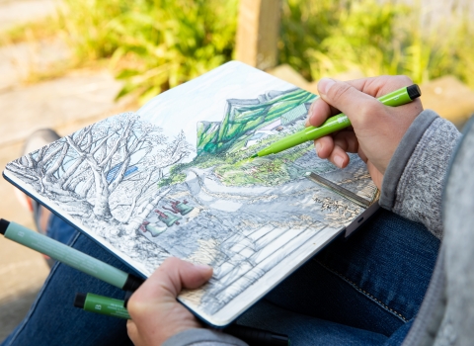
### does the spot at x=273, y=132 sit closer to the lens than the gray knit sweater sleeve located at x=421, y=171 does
nope

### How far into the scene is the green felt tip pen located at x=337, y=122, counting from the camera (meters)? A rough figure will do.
About 0.57 meters from the camera.

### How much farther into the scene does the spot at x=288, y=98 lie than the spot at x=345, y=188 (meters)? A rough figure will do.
The spot at x=288, y=98 is farther by 0.09 meters.

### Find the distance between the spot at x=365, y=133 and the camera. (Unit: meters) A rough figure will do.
0.55 meters, roughly.

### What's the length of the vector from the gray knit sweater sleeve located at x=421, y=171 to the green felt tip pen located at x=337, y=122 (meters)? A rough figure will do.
Best guess: 0.09 meters.

